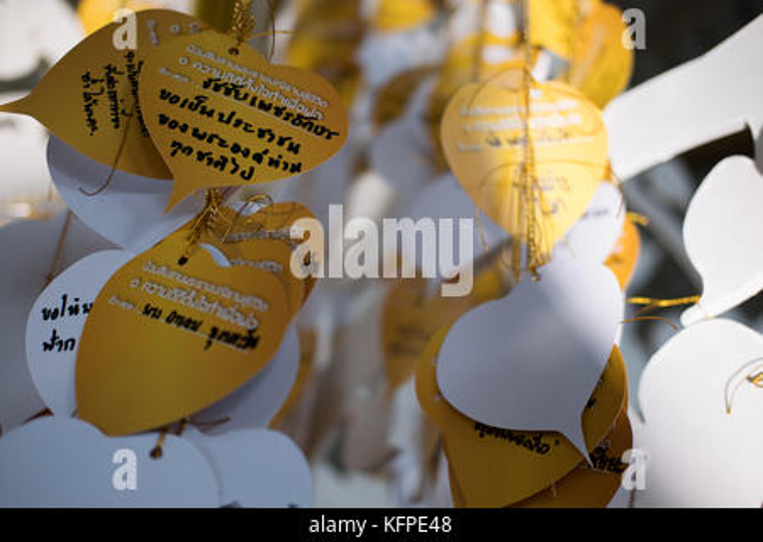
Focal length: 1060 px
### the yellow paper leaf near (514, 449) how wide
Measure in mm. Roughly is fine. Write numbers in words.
seventy-five millimetres

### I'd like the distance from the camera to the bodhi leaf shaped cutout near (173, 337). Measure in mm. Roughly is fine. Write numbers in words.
four hundred eleven millimetres

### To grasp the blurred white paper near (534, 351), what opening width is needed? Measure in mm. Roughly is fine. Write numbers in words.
eighty-four millimetres

